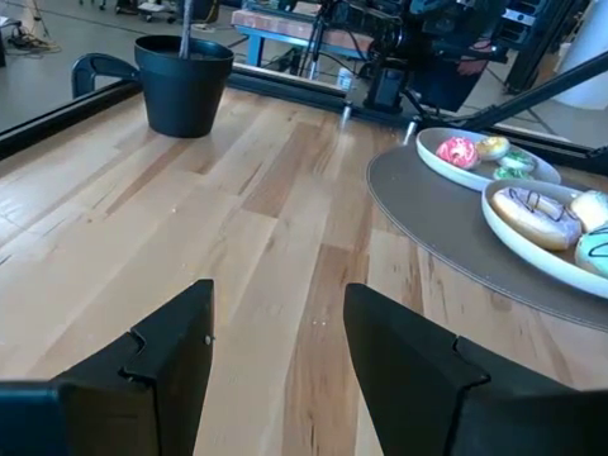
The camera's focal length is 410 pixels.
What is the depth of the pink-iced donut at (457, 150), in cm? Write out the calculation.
True size ≈ 5.0 cm
Edges: (443, 143), (477, 160)
Apparent size = √((477 - 443)² + (160 - 143)²) = 38 px
Distance from the camera = focal length × true size / apparent size = 410 × 5.0 / 38 = 53.9 cm
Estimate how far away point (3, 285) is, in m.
0.281
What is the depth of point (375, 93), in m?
0.683
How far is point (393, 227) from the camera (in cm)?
42.3
